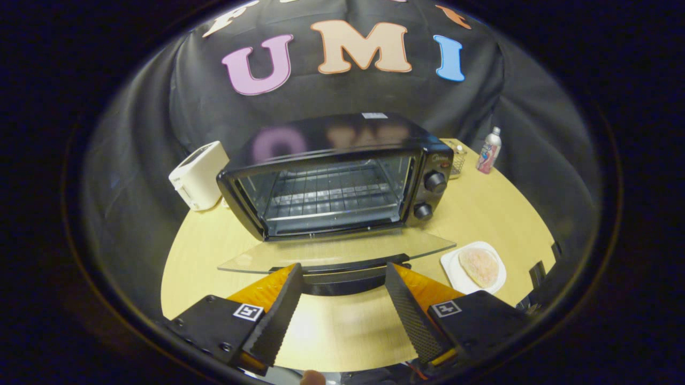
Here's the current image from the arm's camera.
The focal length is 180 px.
Assess if the point at x=260, y=146 is at a larger distance from the camera than the point at x=395, y=239. (Y/N) N
For this image, is the point at x=340, y=305 less than 10 cm away from the camera? (Y/N) N
Which one is more distant from the lens: the point at x=406, y=215 or the point at x=359, y=298? The point at x=406, y=215
What distance is the point at x=345, y=224 from the camera at, in centimetres? 30.9 cm
what is distance of the point at x=457, y=266 to the camera
Measure in centimetres. 24.6 cm
What distance separates the point at x=260, y=146 from the point at x=395, y=239, in centimetres? 30.6 cm
